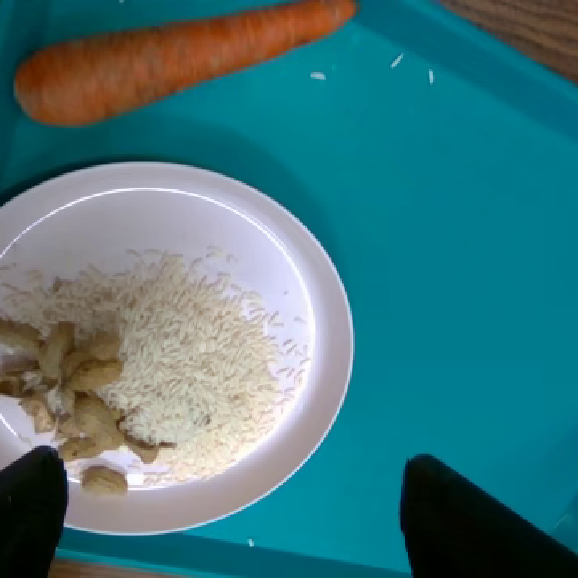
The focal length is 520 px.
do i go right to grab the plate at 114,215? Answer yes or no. no
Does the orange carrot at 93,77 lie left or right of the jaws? left
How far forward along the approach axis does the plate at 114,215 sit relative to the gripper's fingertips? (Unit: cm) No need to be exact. about 13 centimeters
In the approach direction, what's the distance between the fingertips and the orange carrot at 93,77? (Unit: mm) about 114 millimeters
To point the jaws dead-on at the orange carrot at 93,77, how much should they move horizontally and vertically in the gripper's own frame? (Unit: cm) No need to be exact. 5 centimeters left, 6 centimeters up
